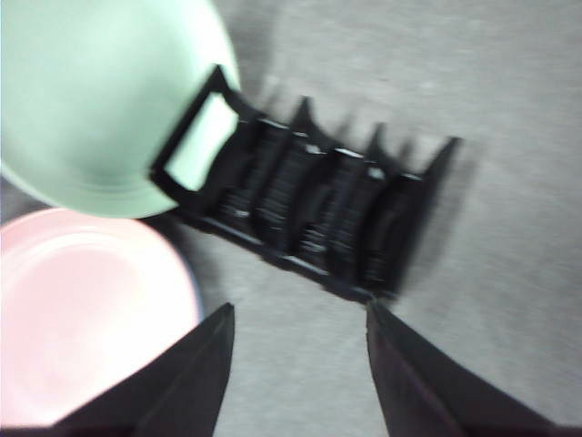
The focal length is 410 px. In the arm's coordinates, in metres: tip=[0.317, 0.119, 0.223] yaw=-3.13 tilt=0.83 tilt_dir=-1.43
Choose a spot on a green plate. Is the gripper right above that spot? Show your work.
Green plate: at (101, 101)
Spot straight below the gripper: (334, 374)
Gap right in the picture ≈ -0.156 m
Gap up in the picture ≈ 0.175 m
Picture right, in the arm's axes = (cos(yaw), sin(yaw)) = (cos(-3.13), sin(-3.13)) = (-1.000, -0.012)
Picture up, in the arm's axes = (-sin(yaw), cos(yaw)) = (0.012, -1.000)
Move = gap right * picture right + gap up * picture up = -0.156 * (-1.000, -0.012) + 0.175 * (0.012, -1.000) = (0.158, -0.173) m
Target = tip + move = (0.317, 0.119) + (0.158, -0.173) = (0.475, -0.054) m
Distance to move = sqrt(0.158^2 + (-0.173)^2) = 0.234 m
Lined up (within 0.02 m)? 0.234 >= 0.02, so no
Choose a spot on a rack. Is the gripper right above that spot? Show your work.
Rack: at (309, 214)
Spot straight below the gripper: (334, 374)
Gap right in the picture ≈ -0.015 m
Gap up in the picture ≈ 0.116 m
Picture right, in the arm's axes = (cos(yaw), sin(yaw)) = (cos(-3.13), sin(-3.13)) = (-1.000, -0.012)
Picture up, in the arm's axes = (-sin(yaw), cos(yaw)) = (0.012, -1.000)
Move = gap right * picture right + gap up * picture up = -0.015 * (-1.000, -0.012) + 0.116 * (0.012, -1.000) = (0.016, -0.116) m
Target = tip + move = (0.317, 0.119) + (0.016, -0.116) = (0.333, 0.003) m
Distance to move = sqrt(0.016^2 + (-0.116)^2) = 0.117 m
Lined up (within 0.02 m)? 0.117 >= 0.02, so no
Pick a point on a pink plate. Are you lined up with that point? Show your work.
Pink plate: at (83, 310)
Spot straight below the gripper: (334, 374)
Gap right in the picture ≈ -0.197 m
Gap up in the picture ≈ 0.046 m
Picture right, in the arm's axes = (cos(yaw), sin(yaw)) = (cos(-3.13), sin(-3.13)) = (-1.000, -0.012)
Picture up, in the arm's axes = (-sin(yaw), cos(yaw)) = (0.012, -1.000)
Move = gap right * picture right + gap up * picture up = -0.197 * (-1.000, -0.012) + 0.046 * (0.012, -1.000) = (0.198, -0.044) m
Target = tip + move = (0.317, 0.119) + (0.198, -0.044) = (0.515, 0.075) m
Distance to move = sqrt(0.198^2 + (-0.044)^2) = 0.203 m
Lined up (within 0.02 m)? 0.203 >= 0.02, so no
